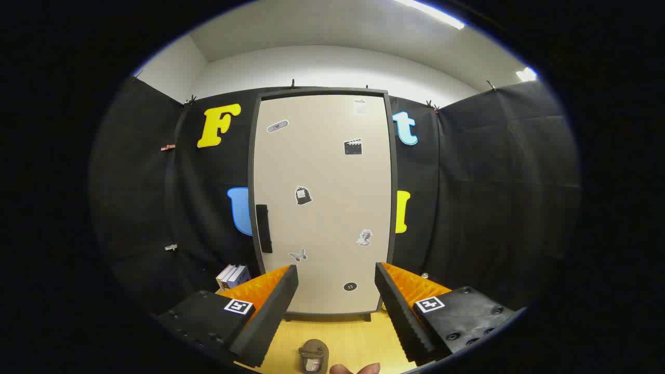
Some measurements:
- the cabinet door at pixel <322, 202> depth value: 400mm
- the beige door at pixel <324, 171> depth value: 396mm
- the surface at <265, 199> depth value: 393mm
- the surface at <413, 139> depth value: 968mm
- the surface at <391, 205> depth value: 405mm
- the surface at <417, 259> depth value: 1028mm
